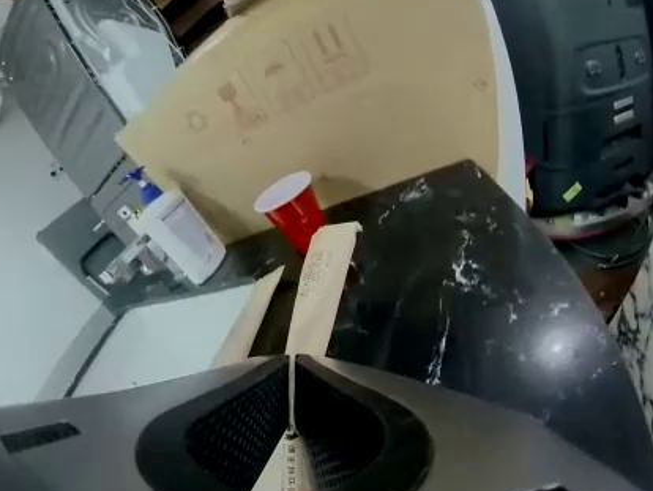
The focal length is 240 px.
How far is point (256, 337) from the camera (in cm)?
22.4
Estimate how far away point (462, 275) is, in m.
0.16
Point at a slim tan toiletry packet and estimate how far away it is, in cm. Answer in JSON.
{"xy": [317, 281], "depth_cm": 13.4}
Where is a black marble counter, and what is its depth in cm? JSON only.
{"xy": [492, 291], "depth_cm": 13.6}
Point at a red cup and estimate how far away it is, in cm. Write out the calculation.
Position in the image: (291, 212)
Edge pixels: (277, 230), (314, 193)
Span in pixels = √((314 − 277)² + (230 − 193)²) = 52 px
Physical span ≈ 5.7 cm
Distance from the camera = focal length × physical span / span in pixels = 240 × 5.7 / 52 = 26.3 cm
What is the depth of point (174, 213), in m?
0.33
